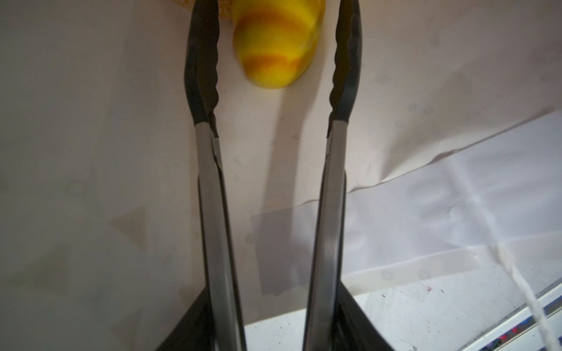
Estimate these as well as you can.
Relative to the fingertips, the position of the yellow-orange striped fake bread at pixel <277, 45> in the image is higher.
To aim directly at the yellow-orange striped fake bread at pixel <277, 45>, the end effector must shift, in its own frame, up.
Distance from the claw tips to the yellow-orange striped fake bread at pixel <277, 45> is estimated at 15.5 cm.
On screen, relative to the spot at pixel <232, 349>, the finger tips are higher.
